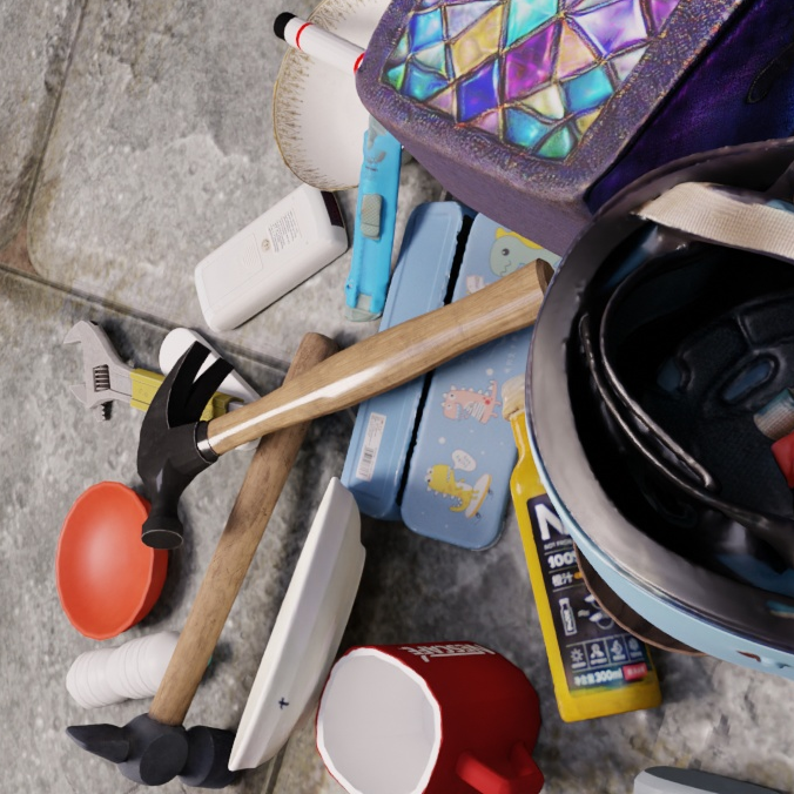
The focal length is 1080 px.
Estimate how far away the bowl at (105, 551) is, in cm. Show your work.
Edge pixels: (111, 481), (111, 638)
True span ≈ 12.4 cm
Apparent span = 638 − 481 = 157 px
Depth = focal length × true span ÷ apparent span = 1080 × 12.4 ÷ 157 = 85.3 cm
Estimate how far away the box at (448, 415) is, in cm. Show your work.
Edge pixels: (492, 220), (415, 532)
True span ≈ 20.0 cm
Apparent span = √((492 − 415)² + (532 − 220)²) = 321 px
Depth = focal length × true span ÷ apparent span = 1080 × 20.0 ÷ 321 = 67.3 cm
